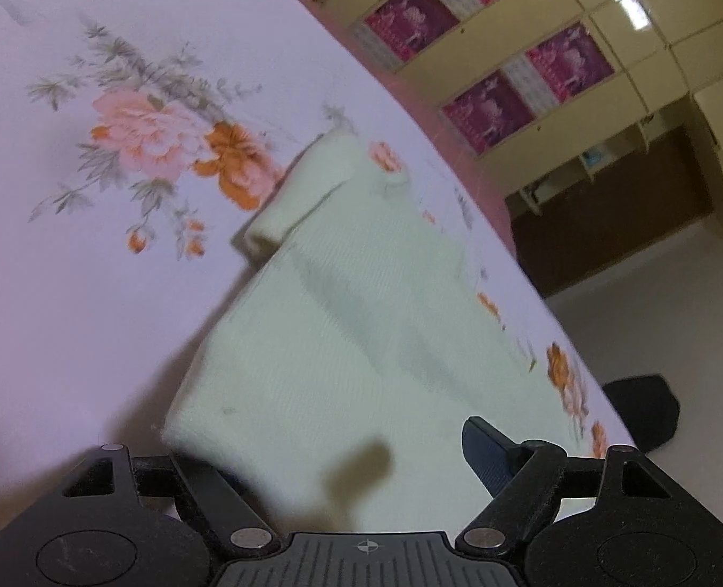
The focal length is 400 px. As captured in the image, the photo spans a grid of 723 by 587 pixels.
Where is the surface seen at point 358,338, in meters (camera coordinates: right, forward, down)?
(-0.001, 0.181, 0.020)

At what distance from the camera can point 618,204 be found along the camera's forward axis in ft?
8.72

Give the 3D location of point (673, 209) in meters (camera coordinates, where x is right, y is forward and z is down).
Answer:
(2.566, 2.499, -0.765)

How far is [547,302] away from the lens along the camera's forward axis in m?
3.46

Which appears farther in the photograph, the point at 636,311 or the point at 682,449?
the point at 636,311

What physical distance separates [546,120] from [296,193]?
247.1cm

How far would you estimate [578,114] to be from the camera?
202.4 centimetres

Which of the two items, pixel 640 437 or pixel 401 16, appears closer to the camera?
pixel 640 437

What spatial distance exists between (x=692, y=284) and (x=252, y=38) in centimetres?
328.9

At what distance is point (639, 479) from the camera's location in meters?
0.07

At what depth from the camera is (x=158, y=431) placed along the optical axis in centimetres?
11.3

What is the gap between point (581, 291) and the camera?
322.4 centimetres

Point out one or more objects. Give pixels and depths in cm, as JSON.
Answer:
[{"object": "pale green knit garment", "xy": [358, 322], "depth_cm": 18.6}, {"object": "folded sleeve", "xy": [304, 194], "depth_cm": 21.2}]

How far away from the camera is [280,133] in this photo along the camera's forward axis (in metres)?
0.24

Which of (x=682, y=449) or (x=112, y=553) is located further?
(x=682, y=449)

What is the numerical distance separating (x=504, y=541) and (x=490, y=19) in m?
2.56

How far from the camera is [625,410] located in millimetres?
1867

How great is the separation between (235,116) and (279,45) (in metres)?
0.15
